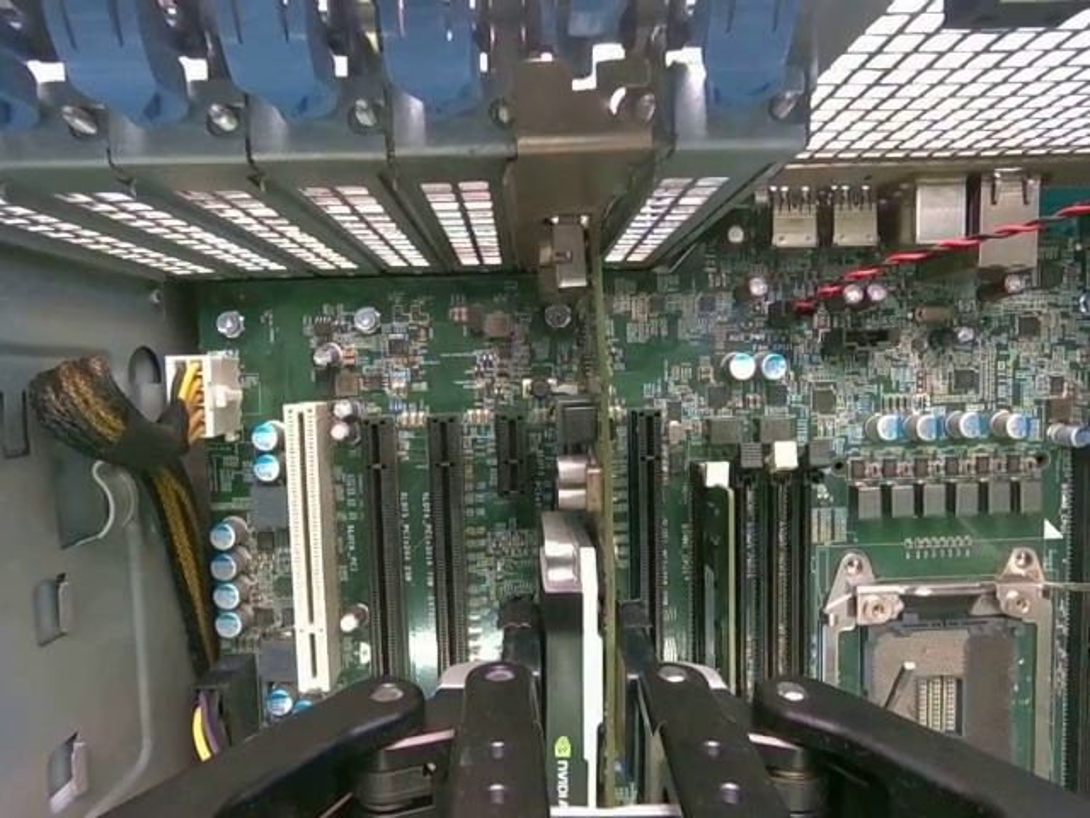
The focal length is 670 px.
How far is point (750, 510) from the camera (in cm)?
20.9
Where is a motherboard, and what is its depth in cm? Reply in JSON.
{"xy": [842, 481], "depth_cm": 21.2}
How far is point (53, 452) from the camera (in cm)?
15.0
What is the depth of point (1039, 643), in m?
0.215
